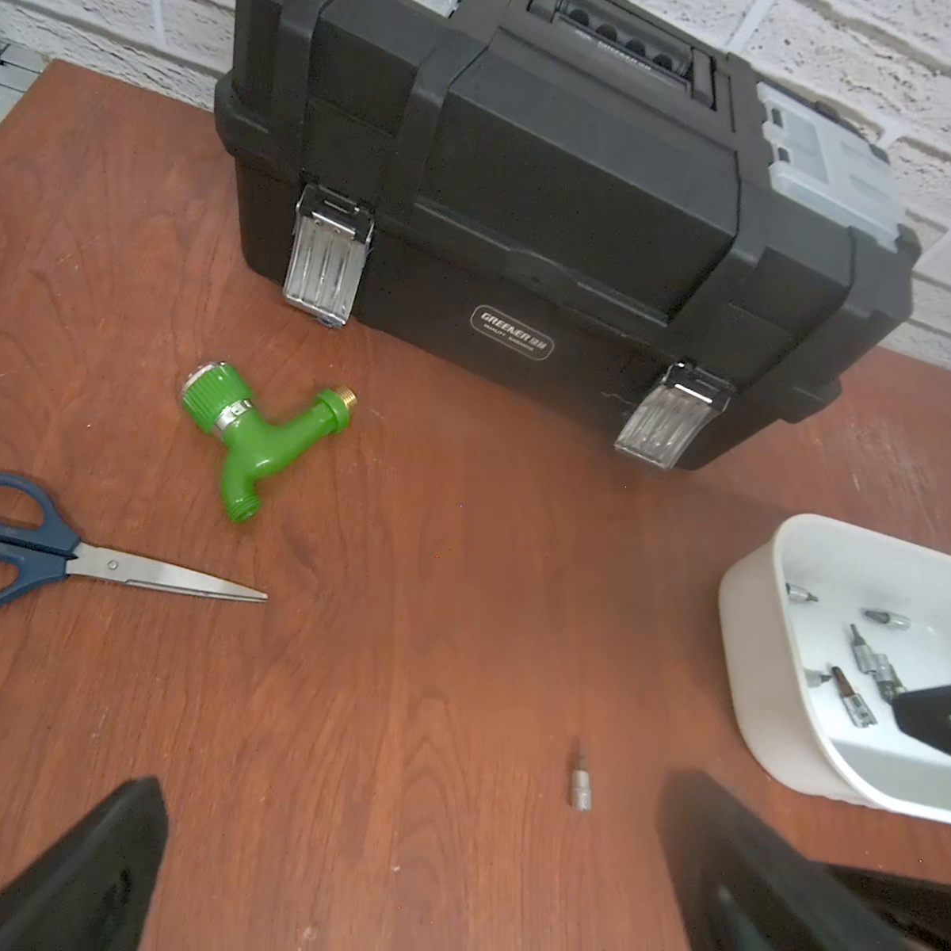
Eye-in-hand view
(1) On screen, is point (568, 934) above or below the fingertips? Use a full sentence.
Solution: Point (568, 934) appears below the fingertips in the 2D image.
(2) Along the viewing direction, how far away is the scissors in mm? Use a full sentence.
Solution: The distance from the camera to the scissors is 271 mm.
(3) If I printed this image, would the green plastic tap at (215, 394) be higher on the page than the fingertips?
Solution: Yes.
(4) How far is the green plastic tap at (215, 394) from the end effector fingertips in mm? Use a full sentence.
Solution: Measured at the fingertips, my distance to the green plastic tap is 260 mm.
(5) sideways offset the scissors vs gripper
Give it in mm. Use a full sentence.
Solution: Measured sideways from the fingers, the position of the scissors is 188 mm to the left.
